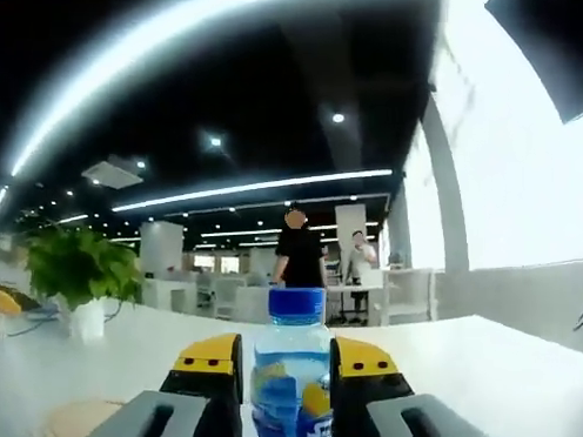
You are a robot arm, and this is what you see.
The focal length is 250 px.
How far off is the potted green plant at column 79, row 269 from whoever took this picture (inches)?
Approximately 16.7 inches.

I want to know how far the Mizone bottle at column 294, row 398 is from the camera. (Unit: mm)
Approximately 132 millimeters.

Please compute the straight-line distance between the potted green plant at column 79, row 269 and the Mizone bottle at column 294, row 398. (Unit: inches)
Approximately 23.0 inches.

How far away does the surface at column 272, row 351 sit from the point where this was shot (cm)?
Approximately 15.0 centimeters.

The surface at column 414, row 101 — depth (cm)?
Approximately 245.6 centimeters.

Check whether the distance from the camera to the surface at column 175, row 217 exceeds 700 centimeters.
No.

